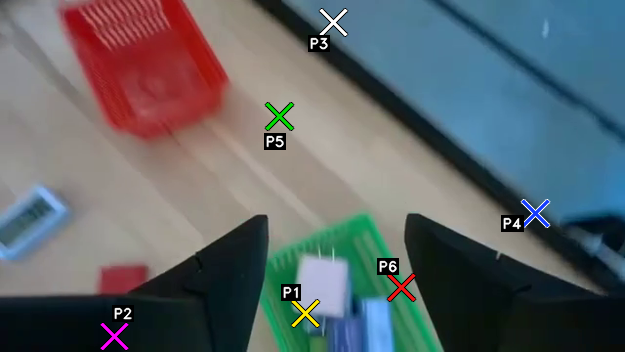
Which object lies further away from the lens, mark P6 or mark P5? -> Mark P5 is more distant.
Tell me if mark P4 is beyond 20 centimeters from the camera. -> Yes.
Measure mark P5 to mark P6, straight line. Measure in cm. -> They're about 21.9 centimeters apart.
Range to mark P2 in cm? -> Depth: 3.6 centimeters.
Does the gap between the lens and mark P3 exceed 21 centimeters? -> Yes.
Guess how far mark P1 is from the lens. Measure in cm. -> The camera is 25.4 centimeters from mark P1.
